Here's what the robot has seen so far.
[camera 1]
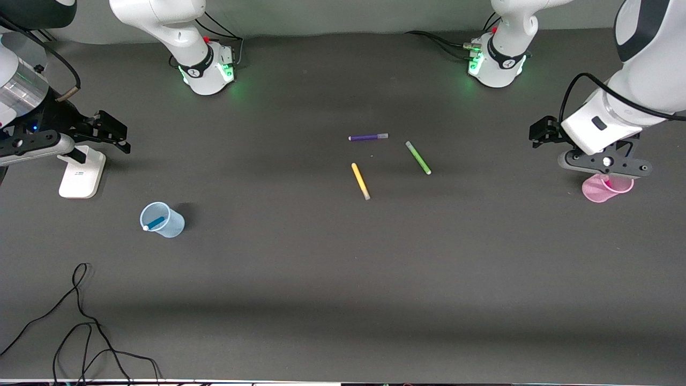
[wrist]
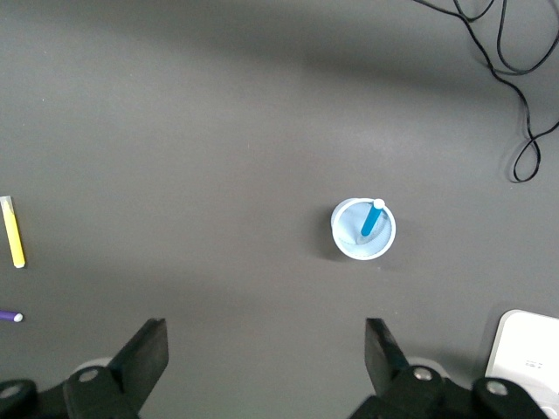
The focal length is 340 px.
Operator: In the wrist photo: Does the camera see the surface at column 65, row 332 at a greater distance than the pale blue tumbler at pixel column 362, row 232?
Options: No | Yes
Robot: Yes
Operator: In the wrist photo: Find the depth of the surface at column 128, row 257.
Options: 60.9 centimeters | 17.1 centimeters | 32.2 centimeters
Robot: 60.9 centimeters
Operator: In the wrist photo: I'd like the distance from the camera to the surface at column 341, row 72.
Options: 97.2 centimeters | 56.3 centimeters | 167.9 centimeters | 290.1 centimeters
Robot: 56.3 centimeters
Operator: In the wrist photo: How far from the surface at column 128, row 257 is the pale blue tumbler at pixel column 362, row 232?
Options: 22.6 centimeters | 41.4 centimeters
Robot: 41.4 centimeters
